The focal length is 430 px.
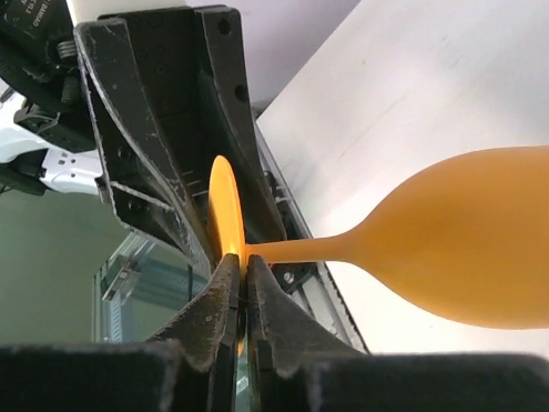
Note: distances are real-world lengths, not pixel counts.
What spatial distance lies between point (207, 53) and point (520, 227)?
0.493 feet

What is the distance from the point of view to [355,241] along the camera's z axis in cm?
17.7

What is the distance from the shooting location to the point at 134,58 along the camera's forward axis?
197 millimetres

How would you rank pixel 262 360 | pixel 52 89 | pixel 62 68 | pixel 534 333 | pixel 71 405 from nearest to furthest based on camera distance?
1. pixel 71 405
2. pixel 262 360
3. pixel 62 68
4. pixel 52 89
5. pixel 534 333

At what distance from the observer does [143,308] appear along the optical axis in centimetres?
88.8

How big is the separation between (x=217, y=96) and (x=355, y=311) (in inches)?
13.44

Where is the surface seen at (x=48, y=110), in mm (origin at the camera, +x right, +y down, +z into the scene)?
(-164, -69, 305)

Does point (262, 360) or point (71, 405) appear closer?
point (71, 405)

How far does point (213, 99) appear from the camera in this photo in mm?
209

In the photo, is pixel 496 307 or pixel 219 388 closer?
pixel 219 388

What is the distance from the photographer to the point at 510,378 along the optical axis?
34mm

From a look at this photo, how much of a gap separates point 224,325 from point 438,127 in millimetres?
467

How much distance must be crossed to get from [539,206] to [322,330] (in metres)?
0.120

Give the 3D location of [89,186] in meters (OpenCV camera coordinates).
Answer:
(-0.228, -0.025, 0.519)

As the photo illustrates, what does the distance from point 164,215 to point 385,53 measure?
1.600 ft

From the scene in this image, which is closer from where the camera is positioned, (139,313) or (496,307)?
(496,307)

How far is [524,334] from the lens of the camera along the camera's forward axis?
360 mm

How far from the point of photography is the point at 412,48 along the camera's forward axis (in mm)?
571

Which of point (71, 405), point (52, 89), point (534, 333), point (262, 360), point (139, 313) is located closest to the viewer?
point (71, 405)

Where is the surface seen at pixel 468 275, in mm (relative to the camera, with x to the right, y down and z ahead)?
(72, 26, 165)

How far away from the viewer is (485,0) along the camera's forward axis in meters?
0.518

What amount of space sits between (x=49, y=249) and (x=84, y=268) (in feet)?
0.303

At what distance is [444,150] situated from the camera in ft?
1.569
